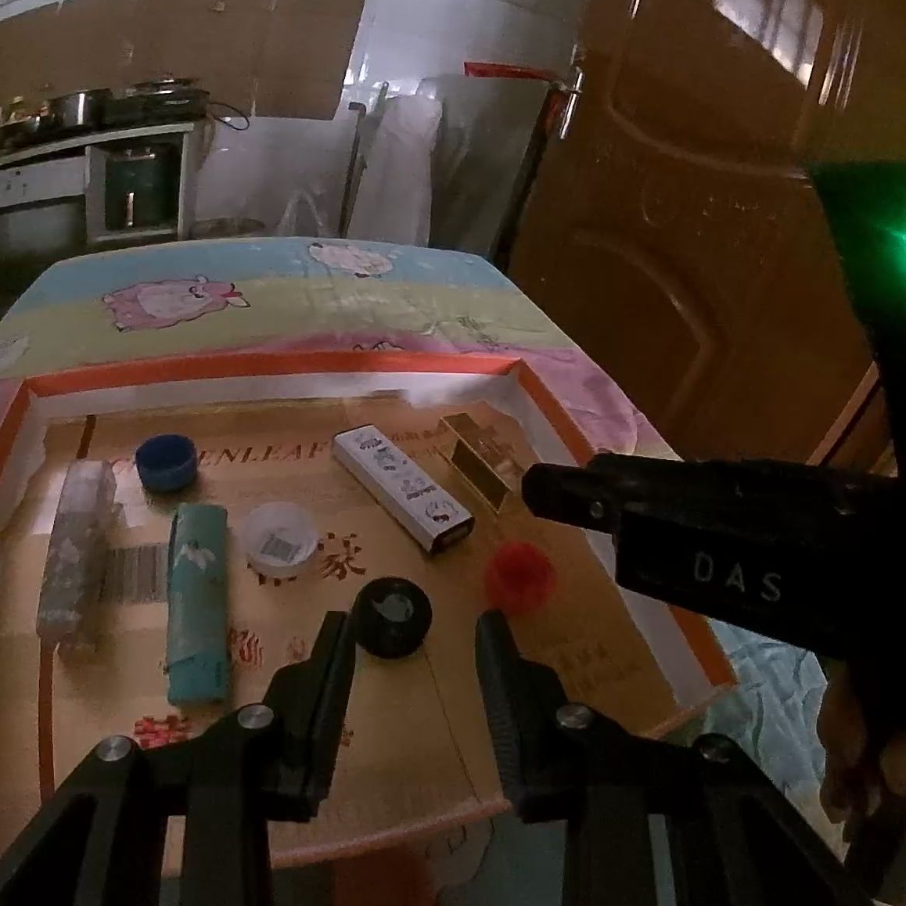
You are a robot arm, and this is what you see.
Between the black cap at (391,616) and the blue cap at (167,463), the one that lies farther from the camera is the blue cap.
The distance between the lens and the brown door is 430 millimeters.
Looking at the grey packet and the white box at (403,488), the one further back is the white box.
The teal tube at (199,600) and the white box at (403,488) are 99 millimeters apart.
